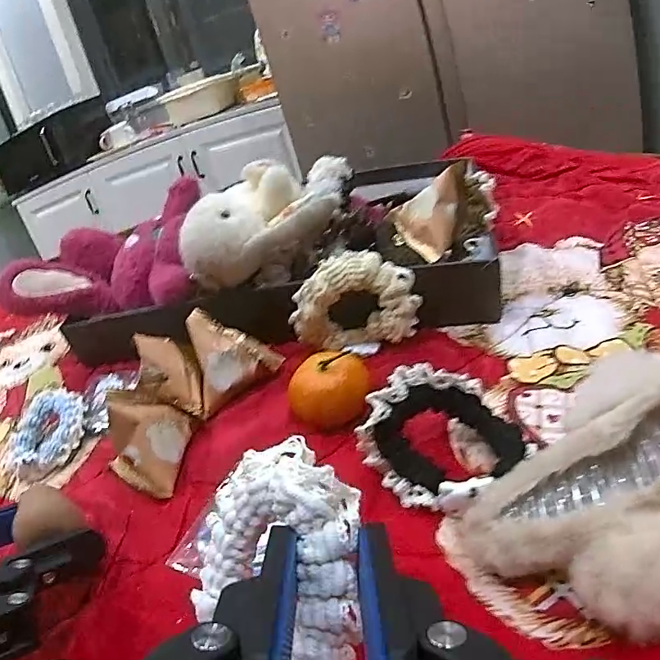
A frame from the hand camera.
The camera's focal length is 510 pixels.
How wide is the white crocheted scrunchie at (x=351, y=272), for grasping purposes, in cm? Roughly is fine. 6cm
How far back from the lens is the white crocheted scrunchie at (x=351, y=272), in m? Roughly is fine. 0.26m
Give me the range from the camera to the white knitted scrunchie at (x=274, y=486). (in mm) 129mm
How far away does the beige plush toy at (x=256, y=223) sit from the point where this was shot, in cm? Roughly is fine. 28cm
